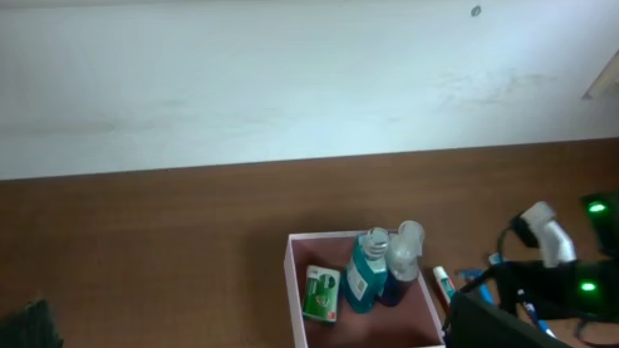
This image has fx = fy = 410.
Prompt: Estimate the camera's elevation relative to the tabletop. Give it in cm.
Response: ~63.9 centimeters.

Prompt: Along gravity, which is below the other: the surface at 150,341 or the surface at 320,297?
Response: The surface at 150,341.

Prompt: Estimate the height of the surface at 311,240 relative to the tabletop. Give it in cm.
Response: ~7.9 centimeters.

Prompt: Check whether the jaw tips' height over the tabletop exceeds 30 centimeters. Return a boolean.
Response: True.

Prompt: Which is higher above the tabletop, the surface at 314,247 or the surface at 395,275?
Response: The surface at 395,275.

